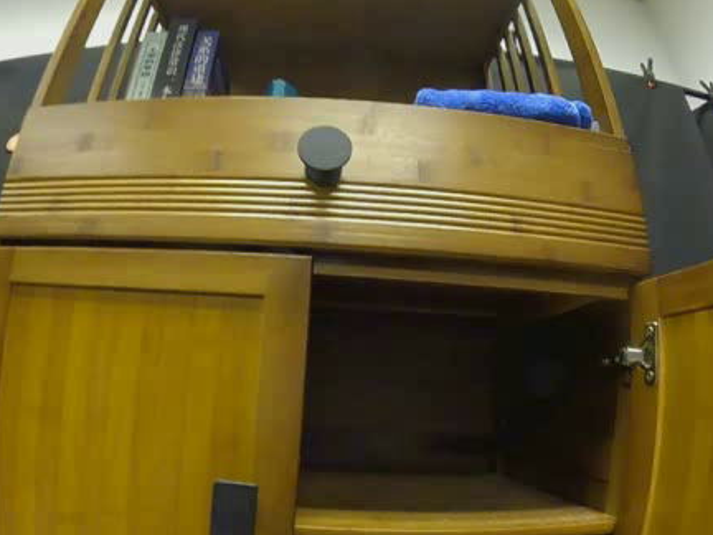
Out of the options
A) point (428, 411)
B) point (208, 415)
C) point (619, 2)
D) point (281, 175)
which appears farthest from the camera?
point (619, 2)

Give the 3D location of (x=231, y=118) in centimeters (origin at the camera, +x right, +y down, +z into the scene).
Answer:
(-10.1, -14.6, 42.3)

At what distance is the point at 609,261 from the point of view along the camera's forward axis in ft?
1.296

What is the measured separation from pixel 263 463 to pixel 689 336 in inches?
12.82

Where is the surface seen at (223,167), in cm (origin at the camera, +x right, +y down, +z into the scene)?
(-10.3, -9.2, 40.4)

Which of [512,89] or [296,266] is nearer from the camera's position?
[296,266]

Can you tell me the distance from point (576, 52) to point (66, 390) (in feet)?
2.011

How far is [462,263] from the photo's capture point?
40.2 centimetres

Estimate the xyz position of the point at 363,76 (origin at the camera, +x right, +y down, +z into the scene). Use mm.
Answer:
(22, -383, 882)

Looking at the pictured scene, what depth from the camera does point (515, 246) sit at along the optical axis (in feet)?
1.301

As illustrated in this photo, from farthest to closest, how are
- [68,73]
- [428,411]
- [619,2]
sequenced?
[619,2] > [428,411] > [68,73]

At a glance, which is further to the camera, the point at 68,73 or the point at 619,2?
the point at 619,2

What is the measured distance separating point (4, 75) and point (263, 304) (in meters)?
1.200

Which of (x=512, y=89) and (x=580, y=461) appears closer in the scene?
(x=580, y=461)

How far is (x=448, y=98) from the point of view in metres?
0.473

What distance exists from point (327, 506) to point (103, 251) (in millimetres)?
309

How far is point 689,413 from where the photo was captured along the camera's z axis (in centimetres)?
31.0

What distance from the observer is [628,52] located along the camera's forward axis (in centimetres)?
163.7

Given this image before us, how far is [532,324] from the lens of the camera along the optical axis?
2.019 ft

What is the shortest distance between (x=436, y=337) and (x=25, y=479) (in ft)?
1.799

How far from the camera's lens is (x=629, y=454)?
36.6cm

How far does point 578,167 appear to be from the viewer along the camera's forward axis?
425 mm

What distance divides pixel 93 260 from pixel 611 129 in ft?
1.552
